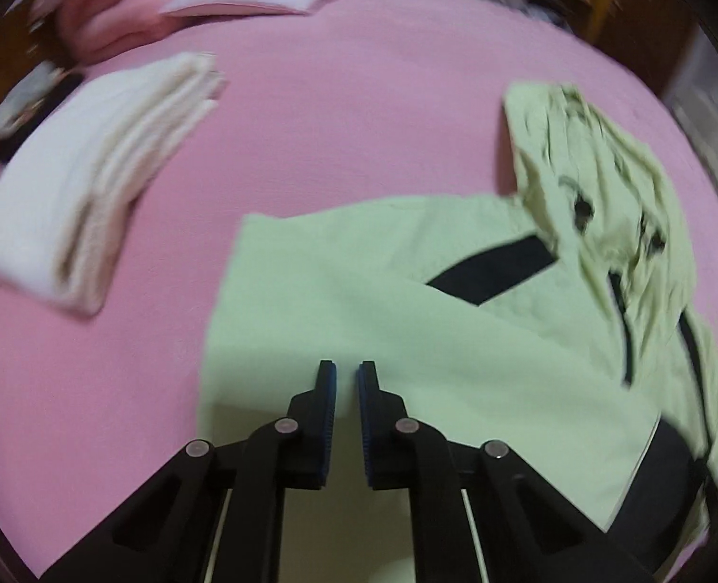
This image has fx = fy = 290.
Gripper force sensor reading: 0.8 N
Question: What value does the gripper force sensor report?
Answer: 0.8 N

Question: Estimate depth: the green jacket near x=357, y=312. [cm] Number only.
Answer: 13.4

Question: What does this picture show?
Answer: A black two-fingered gripper is held over a pale green hooded jacket with black details, lying on a pink surface near a folded white cloth.

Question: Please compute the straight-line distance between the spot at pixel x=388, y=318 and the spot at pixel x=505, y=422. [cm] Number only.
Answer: 8.2

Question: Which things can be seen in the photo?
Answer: Gripper, hooded jacket, folded cloth, pink bedding

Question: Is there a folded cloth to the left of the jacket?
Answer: Yes, a folded cloth lies to the left of the jacket.

